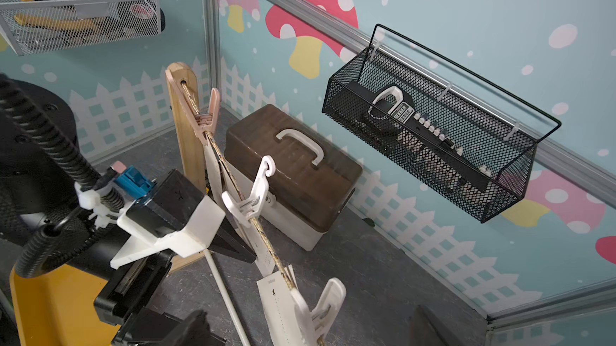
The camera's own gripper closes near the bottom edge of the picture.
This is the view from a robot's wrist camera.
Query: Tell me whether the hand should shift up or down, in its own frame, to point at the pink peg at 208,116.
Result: You'd move up.
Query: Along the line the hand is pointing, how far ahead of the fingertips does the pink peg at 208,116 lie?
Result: Roughly 17 cm.
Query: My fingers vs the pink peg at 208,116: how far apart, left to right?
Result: Just about 10 cm left.
